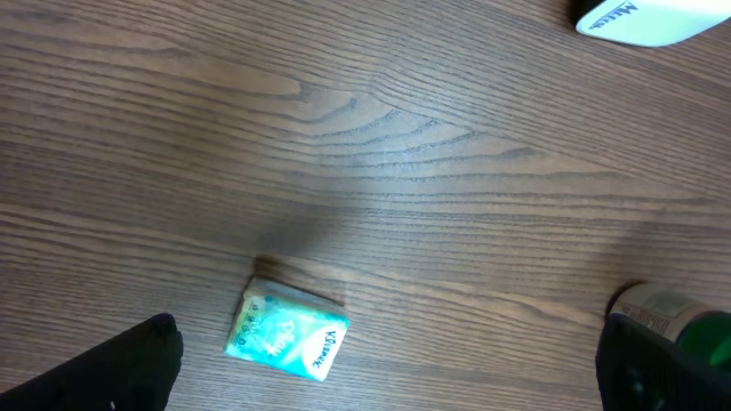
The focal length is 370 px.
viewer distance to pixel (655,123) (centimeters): 30.8
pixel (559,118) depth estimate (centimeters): 29.2
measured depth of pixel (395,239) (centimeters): 28.4
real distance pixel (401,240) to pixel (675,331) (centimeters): 21.5
